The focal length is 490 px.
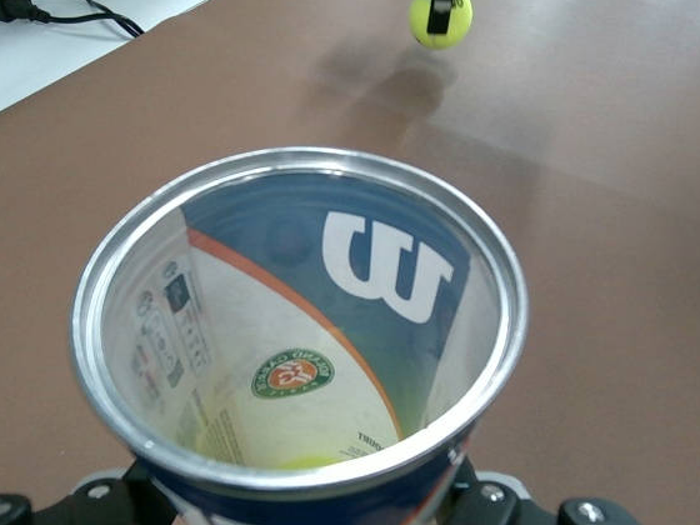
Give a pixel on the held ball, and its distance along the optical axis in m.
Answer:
(458, 23), 0.514 m

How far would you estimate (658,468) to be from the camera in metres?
0.279

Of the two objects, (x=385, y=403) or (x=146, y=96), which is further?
(x=146, y=96)

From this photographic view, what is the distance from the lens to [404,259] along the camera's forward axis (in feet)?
0.450

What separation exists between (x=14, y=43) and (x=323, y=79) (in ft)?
1.136

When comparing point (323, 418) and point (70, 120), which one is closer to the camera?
point (323, 418)

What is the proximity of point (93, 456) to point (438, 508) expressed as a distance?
21.3cm

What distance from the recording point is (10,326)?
11.65 inches

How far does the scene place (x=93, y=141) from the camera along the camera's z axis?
1.371 ft

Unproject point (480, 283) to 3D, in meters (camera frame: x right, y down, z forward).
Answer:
(0.031, 0.005, 0.118)

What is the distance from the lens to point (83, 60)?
1.693 feet

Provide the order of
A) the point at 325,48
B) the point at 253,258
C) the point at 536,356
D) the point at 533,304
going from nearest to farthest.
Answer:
the point at 253,258 < the point at 536,356 < the point at 533,304 < the point at 325,48

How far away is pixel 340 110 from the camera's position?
48.5cm

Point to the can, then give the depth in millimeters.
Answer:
(386, 266), 141 millimeters

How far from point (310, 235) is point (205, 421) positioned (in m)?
0.072

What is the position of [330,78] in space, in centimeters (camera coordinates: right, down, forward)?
(-2.1, -19.9, 52.4)

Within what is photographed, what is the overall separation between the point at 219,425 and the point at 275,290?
5.4cm

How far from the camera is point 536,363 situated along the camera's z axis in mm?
317

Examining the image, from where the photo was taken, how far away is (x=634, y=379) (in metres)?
0.316
